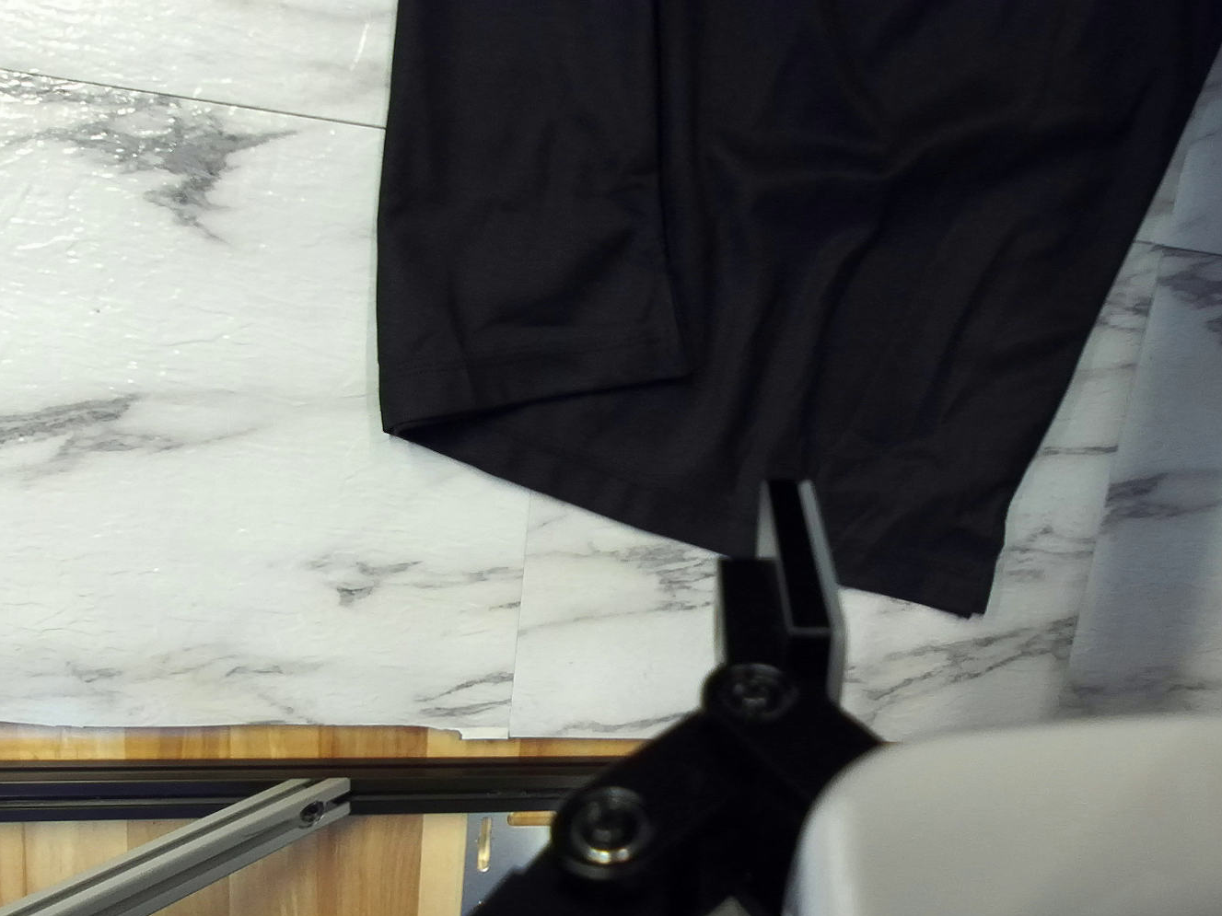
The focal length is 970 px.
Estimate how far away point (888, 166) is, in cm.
44.9
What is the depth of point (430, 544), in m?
0.449
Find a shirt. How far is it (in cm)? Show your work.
Location: (846, 239)
Edges: (378, 308), (1100, 308)
Size in the image = 1100 − 378 = 722 px
True size ≈ 34.8 cm
Distance = focal length × true size ÷ size in the image = 970 × 34.8 ÷ 722 = 46.8 cm
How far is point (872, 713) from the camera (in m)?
0.524
